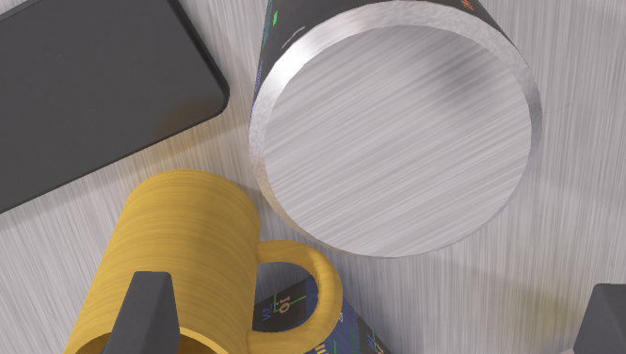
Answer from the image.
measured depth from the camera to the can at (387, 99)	14.8 cm
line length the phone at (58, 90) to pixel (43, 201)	6.5 cm
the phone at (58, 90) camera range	25.6 cm
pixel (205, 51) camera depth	25.1 cm
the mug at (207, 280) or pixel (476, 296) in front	The mug at (207, 280)
